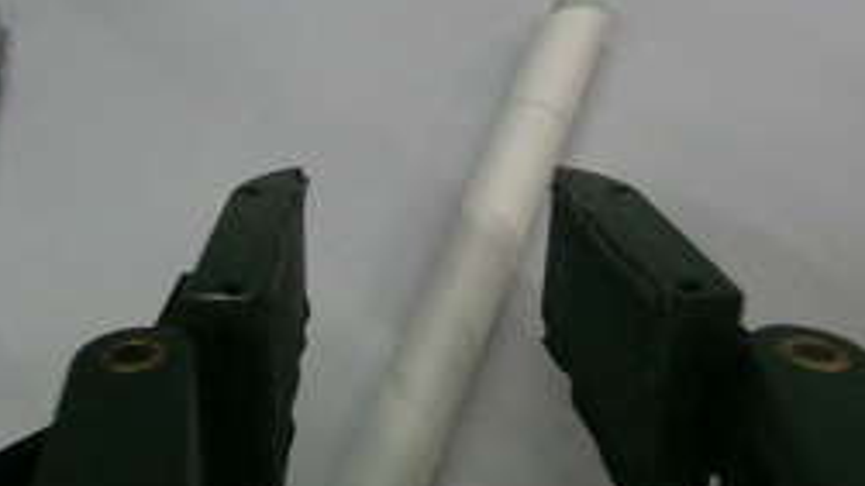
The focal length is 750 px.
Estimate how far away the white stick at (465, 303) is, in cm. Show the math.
Physical size ≈ 1.2 cm
Edges: (426, 286), (495, 316)
Apparent size = √((495 - 426)² + (316 - 286)²) = 75 px
Depth = focal length × physical size / apparent size = 750 × 1.2 / 75 = 12.0 cm
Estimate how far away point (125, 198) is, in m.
0.148
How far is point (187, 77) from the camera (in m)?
0.160
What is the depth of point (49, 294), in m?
0.140
